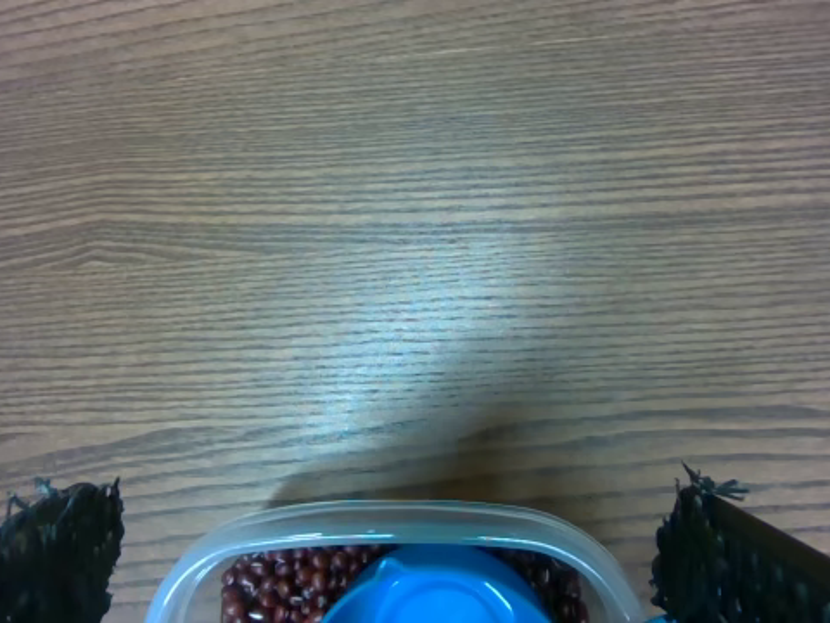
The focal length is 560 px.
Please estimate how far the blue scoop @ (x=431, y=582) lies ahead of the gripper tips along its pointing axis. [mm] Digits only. 45
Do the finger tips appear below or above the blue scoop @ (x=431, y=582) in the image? above
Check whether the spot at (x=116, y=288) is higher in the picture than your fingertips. yes
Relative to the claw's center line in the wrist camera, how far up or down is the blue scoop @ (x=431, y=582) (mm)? down: 71
